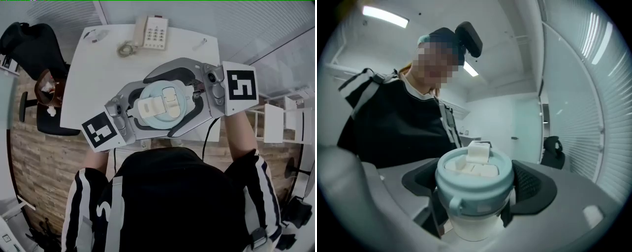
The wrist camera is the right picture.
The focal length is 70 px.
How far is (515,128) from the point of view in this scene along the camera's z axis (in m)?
2.132

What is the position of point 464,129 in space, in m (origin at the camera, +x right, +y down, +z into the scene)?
(-0.542, 0.204, 3.533)

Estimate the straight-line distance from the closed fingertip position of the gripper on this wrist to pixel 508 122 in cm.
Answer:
242.3

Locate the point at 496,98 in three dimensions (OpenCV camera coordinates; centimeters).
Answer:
(76.3, -98.9, 260.6)

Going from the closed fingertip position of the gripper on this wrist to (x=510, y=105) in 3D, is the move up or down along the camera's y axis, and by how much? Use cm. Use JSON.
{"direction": "up", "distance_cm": 67.0}

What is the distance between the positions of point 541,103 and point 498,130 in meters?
1.557

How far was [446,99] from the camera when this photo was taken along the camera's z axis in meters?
2.874

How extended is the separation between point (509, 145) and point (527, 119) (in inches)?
37.45

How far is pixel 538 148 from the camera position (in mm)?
1653

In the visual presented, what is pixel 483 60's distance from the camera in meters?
2.020

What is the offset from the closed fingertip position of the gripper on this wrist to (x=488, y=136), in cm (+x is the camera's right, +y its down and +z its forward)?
(47.9, 35.7, 259.0)

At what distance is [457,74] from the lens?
2.682 meters

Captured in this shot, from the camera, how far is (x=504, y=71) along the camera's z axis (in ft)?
7.762

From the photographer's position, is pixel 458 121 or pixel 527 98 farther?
pixel 458 121

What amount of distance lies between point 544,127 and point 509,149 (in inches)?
48.61

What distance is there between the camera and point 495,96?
104.04 inches

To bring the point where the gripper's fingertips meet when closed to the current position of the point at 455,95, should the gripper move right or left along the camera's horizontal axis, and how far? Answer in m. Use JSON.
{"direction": "left", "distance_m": 0.912}

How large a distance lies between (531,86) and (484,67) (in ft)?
5.685

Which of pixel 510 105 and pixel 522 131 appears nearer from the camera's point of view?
pixel 522 131

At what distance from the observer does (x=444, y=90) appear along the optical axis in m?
2.783

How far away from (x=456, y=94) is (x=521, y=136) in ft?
10.237

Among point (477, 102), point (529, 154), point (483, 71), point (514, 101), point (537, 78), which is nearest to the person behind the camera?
point (537, 78)

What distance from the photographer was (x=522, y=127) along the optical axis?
1.994 metres

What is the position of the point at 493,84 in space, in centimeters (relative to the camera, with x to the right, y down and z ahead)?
(70.9, -162.2, 272.0)

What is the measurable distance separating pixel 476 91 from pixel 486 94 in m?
0.623

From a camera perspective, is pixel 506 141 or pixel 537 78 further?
pixel 506 141

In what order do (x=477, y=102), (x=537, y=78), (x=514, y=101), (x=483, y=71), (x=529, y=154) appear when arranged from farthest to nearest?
(x=477, y=102) → (x=483, y=71) → (x=514, y=101) → (x=529, y=154) → (x=537, y=78)
